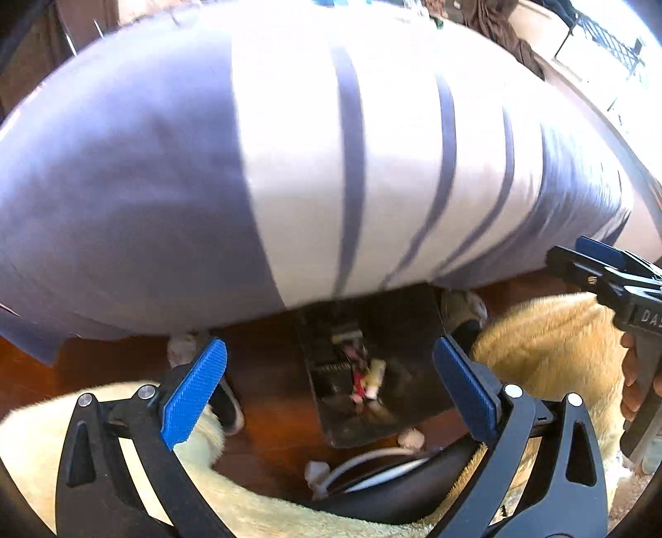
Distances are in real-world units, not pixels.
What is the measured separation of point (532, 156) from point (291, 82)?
165 mm

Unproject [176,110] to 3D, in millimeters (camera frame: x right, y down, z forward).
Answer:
(-65, -66, 77)

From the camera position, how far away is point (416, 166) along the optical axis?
11.5cm

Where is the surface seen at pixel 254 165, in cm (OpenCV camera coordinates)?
(-3.2, -4.2, 9.7)

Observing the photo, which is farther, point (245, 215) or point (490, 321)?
point (490, 321)

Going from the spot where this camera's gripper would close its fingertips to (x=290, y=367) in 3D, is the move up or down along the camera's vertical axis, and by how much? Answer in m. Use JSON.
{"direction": "down", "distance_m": 0.163}

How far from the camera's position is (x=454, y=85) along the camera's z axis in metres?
0.102

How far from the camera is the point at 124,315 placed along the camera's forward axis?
15.0cm

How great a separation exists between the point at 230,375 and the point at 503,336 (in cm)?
52.2

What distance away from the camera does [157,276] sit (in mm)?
124

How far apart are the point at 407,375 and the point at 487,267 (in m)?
0.316

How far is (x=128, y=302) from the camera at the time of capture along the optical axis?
5.39 inches

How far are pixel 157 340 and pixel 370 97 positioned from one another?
520mm

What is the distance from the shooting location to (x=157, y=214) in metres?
0.096

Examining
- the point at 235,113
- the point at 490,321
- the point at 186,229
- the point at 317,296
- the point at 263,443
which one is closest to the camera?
the point at 235,113

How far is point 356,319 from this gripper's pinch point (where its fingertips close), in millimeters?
402

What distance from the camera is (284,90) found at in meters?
0.086

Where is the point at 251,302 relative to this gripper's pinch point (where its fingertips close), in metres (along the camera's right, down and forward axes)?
(-0.060, -0.008, 0.054)

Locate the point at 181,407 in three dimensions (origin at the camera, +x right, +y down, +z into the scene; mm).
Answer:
(-49, 46, 63)

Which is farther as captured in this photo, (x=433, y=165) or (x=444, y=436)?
(x=444, y=436)

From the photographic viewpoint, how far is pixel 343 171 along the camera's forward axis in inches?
4.28

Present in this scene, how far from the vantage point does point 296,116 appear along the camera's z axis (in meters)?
0.091

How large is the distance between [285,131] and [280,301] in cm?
13.9

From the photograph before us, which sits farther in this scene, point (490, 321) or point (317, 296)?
point (490, 321)

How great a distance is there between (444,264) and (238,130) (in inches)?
8.13

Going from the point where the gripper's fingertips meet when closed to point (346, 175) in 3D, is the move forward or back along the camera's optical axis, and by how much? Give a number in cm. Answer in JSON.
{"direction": "back", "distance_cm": 2.0}

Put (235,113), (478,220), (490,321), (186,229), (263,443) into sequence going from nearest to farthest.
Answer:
(235,113)
(186,229)
(478,220)
(263,443)
(490,321)
